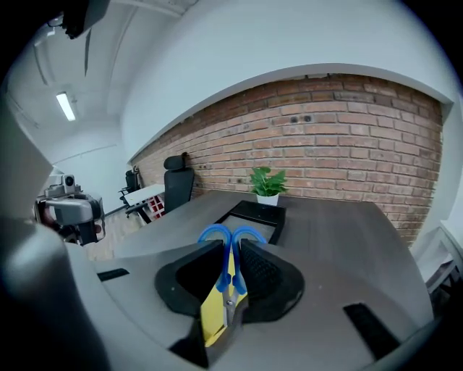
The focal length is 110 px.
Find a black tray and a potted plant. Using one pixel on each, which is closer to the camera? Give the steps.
Black tray: at (254, 214), depth ≈ 38.4 cm
Potted plant: at (267, 182), depth ≈ 44.1 cm
Compare the depths: 38.4 < 44.1
Closer: black tray
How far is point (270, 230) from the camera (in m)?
0.308
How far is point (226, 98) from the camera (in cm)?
60.7
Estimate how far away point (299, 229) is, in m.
0.355
